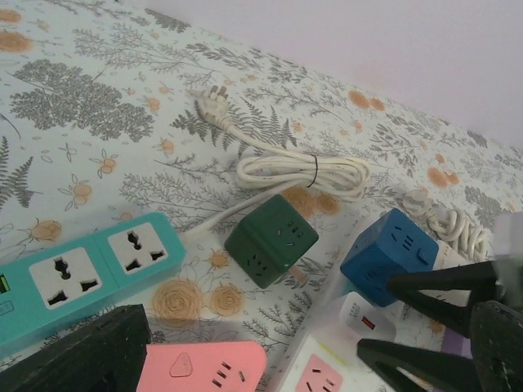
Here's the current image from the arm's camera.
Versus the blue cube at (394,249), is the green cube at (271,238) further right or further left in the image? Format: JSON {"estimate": "left"}
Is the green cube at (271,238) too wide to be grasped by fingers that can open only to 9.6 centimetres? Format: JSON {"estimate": false}
